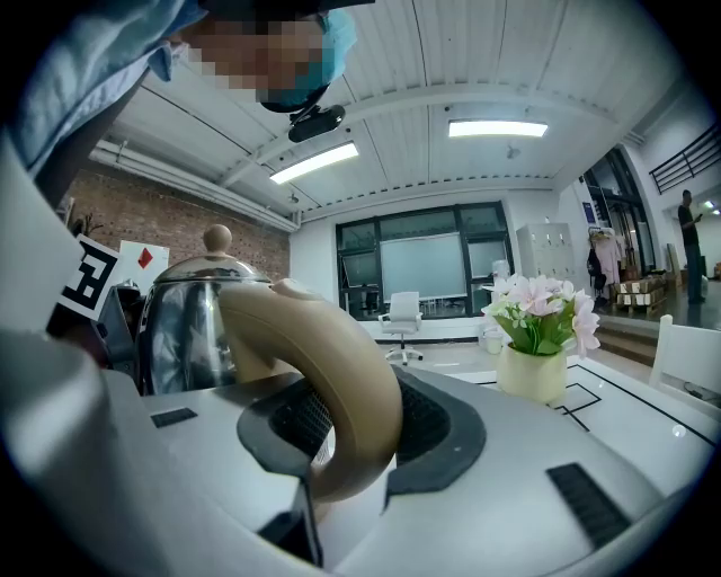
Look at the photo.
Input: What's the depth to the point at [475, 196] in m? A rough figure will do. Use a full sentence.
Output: In camera coordinates, the point at [475, 196] has a depth of 2.7 m.
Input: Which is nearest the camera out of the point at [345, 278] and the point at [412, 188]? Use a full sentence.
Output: When the point at [345, 278] and the point at [412, 188] are compared by distance to the camera, the closer is the point at [412, 188].
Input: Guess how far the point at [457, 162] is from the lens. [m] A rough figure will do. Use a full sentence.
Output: The point at [457, 162] appears at a camera distance of 2.1 m.
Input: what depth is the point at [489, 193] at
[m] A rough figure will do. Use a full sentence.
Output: The camera is separated from the point at [489, 193] by 2.5 m.
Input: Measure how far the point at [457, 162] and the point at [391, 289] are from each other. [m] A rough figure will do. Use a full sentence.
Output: Going straight from the point at [457, 162] to the point at [391, 289] covers 2.5 m.
